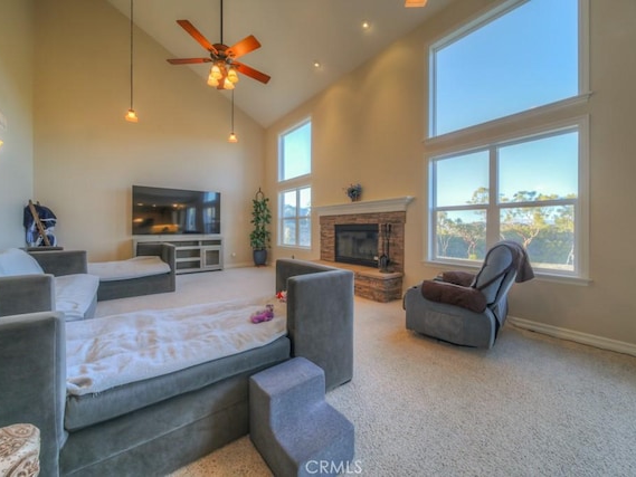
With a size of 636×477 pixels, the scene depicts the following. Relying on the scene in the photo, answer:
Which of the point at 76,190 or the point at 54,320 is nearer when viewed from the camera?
the point at 54,320

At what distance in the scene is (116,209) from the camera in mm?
5430

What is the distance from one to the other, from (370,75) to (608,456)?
523cm

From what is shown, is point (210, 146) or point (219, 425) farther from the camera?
point (210, 146)

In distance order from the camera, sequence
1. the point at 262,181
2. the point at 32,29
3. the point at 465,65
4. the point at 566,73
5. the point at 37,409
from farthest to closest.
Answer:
the point at 262,181, the point at 32,29, the point at 465,65, the point at 566,73, the point at 37,409

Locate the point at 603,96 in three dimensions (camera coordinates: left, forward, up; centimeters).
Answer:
(-269, 263, 135)

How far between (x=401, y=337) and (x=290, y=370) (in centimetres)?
169

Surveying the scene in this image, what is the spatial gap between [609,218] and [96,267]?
642 cm

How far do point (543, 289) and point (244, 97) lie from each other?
274 inches

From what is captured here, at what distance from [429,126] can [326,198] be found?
2424 millimetres

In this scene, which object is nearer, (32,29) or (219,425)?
(219,425)

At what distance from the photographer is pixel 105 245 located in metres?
5.30

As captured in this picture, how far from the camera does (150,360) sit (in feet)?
4.13

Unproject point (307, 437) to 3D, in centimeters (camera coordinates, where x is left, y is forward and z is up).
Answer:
(5, 121, -91)

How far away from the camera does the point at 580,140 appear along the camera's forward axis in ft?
9.05

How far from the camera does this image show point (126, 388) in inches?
44.3

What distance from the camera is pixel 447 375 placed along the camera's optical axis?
2.10 metres

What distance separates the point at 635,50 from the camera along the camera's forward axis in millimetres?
2490

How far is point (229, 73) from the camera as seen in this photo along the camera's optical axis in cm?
332

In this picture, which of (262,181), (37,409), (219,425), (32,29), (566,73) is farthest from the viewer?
(262,181)

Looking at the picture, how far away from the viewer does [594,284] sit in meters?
2.70

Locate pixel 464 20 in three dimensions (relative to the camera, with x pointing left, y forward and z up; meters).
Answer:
(-1.91, 3.56, 2.86)

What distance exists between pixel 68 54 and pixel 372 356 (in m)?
7.40
